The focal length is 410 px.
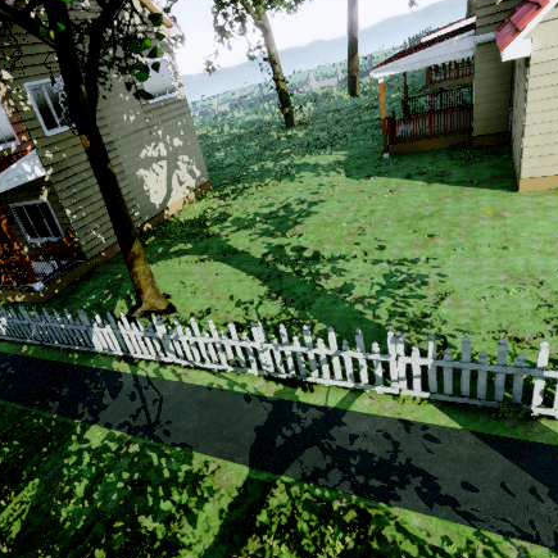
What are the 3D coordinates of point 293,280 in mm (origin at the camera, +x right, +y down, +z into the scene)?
(271, 52, 9376)

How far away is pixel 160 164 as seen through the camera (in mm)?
15874

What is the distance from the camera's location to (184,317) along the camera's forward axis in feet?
29.2

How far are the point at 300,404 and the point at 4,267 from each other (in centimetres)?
1034

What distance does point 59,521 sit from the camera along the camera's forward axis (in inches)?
198

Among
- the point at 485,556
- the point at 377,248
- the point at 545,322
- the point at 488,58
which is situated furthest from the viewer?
the point at 488,58

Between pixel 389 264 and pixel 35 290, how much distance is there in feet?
31.6

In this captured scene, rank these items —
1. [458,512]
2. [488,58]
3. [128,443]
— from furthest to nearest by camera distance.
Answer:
[488,58]
[128,443]
[458,512]

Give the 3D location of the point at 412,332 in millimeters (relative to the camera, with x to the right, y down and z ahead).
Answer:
(2145, 905, 6995)

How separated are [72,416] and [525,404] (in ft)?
22.4

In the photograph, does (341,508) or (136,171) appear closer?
(341,508)

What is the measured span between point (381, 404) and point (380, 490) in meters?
1.33

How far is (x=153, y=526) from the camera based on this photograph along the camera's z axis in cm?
476

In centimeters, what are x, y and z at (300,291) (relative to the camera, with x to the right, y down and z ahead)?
(42, 30, 886)

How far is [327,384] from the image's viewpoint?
6.31 meters

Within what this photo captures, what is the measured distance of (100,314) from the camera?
9.86 meters

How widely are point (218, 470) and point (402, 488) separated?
227 centimetres

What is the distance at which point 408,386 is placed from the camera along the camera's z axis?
19.8 ft

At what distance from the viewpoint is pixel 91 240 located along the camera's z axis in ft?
41.9

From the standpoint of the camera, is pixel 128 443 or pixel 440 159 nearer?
pixel 128 443

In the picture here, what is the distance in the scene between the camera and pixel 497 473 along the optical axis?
4696 mm

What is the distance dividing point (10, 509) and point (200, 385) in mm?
3241

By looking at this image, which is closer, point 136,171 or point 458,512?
point 458,512
